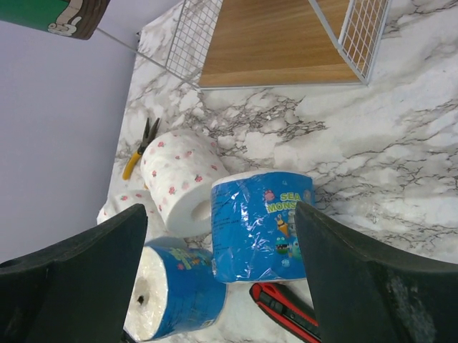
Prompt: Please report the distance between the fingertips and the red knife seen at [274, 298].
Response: ~21.9 centimetres

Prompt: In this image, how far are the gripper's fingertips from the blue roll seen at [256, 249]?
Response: ~11.3 centimetres

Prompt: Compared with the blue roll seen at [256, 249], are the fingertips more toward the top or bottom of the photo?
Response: top

